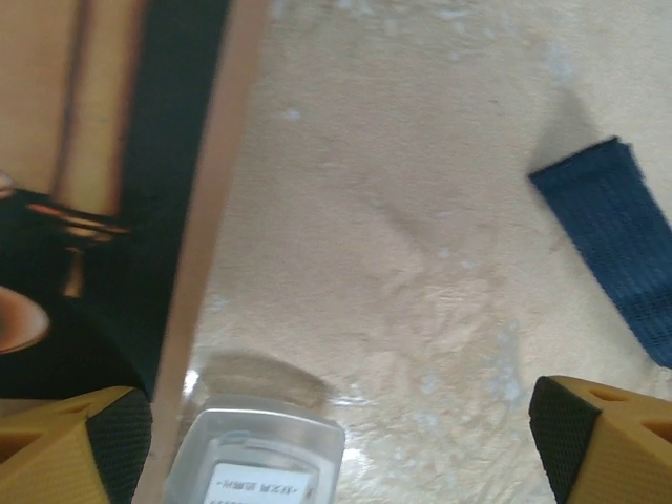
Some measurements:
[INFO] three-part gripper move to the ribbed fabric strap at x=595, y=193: right 3.0in; up 1.3in; forward 2.0in
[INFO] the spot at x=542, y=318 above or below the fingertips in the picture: above
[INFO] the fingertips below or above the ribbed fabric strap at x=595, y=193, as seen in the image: below
